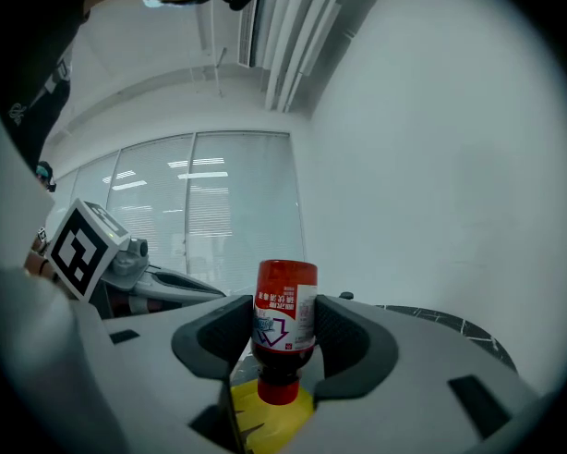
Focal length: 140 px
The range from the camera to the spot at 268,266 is 10.3 cm.
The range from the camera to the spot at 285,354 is 8.0 cm.
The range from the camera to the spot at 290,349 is 8.1 cm.
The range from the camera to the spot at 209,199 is 125.5 cm.
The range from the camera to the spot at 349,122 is 92.3 cm.
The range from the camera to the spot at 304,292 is 9.7 cm.
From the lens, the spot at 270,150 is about 148.9 cm away.
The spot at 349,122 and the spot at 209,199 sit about 143.1 cm from each other.
